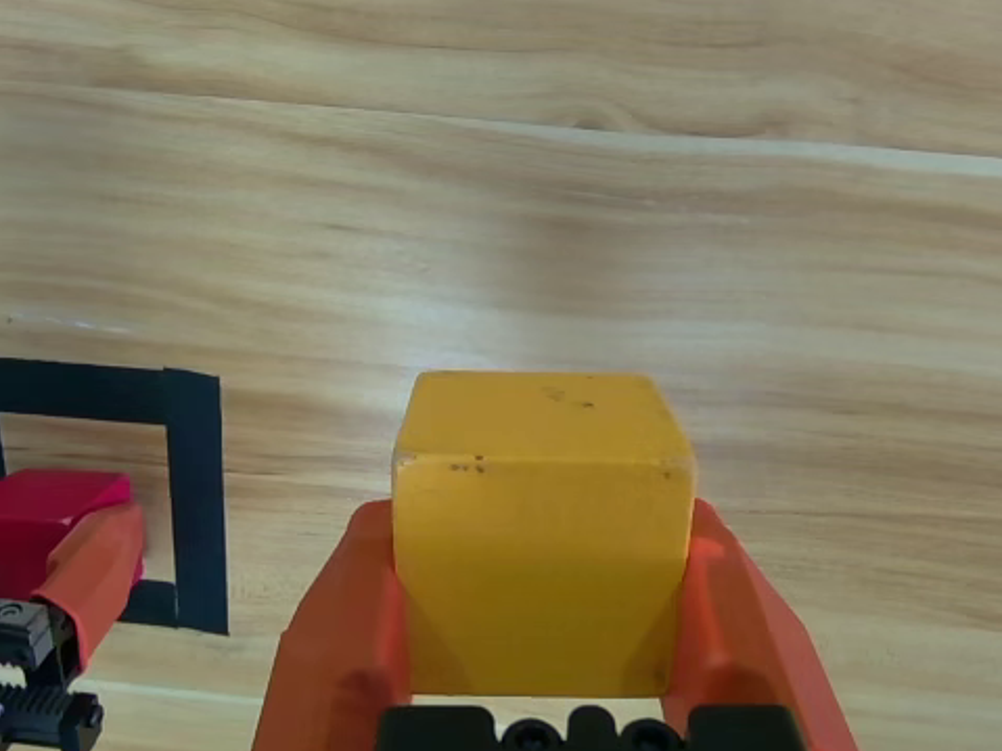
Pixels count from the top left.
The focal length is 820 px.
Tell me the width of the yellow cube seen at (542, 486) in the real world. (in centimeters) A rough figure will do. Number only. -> 4
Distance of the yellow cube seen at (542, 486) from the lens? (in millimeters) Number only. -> 111
